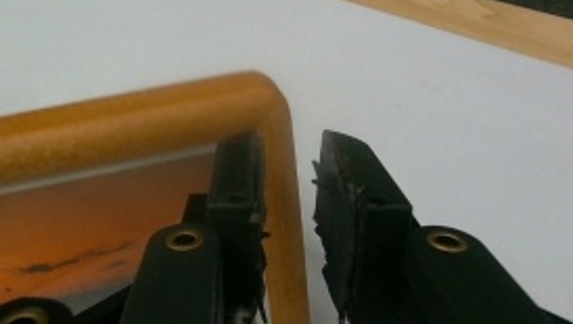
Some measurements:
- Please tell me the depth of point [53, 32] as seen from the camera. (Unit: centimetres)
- Roughly 33.9 centimetres
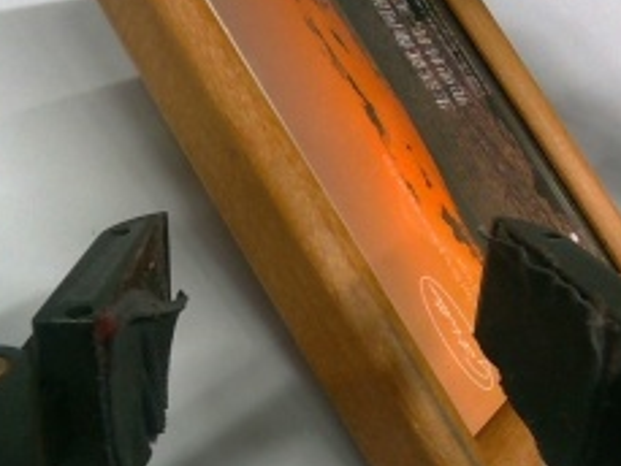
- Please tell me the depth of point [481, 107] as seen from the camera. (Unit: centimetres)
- Roughly 17.7 centimetres
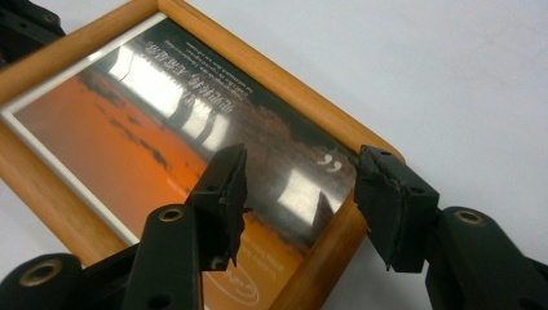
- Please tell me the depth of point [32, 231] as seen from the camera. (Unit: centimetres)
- Roughly 15.8 centimetres
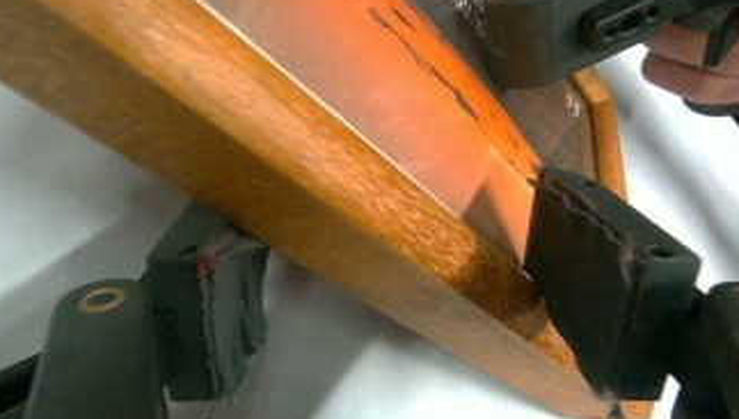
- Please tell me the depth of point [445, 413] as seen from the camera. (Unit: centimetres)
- Roughly 12.5 centimetres
